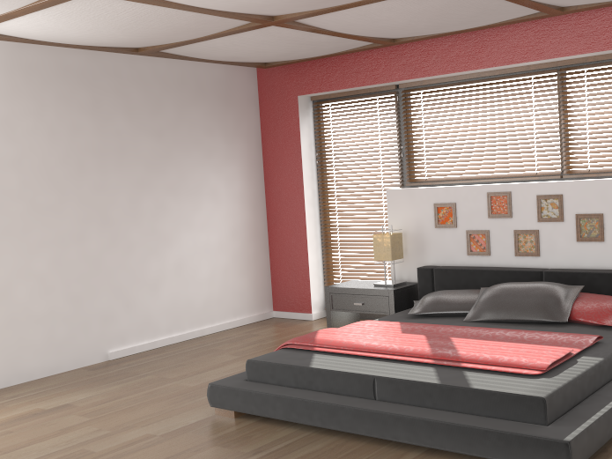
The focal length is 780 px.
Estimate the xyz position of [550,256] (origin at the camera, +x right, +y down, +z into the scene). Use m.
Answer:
(1.81, 0.20, 5.68)

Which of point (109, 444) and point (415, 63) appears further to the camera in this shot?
point (415, 63)

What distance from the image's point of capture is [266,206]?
25.1 feet

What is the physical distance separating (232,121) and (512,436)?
4.70 metres

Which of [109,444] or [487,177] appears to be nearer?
[109,444]

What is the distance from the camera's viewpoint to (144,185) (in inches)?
258

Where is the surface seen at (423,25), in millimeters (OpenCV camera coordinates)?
(792, -1381, 5241)

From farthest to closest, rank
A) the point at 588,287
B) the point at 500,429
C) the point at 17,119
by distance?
the point at 17,119 > the point at 588,287 > the point at 500,429

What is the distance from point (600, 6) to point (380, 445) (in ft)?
10.8

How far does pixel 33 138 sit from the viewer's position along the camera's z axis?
5813mm

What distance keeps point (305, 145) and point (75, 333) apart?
2666 millimetres

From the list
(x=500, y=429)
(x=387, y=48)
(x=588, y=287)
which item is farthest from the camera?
(x=387, y=48)

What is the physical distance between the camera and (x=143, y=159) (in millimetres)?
6552

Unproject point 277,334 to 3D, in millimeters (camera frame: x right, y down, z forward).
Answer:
(-243, 912, 6826)

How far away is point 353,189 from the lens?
723 cm

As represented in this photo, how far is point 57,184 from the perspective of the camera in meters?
5.95

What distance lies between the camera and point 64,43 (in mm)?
5547

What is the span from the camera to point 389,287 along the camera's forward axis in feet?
20.4

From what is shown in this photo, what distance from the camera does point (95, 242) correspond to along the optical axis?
6.19m

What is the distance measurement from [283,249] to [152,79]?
6.61 ft

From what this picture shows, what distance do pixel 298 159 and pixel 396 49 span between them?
1.44 metres

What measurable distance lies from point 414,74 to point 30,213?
3.17 metres
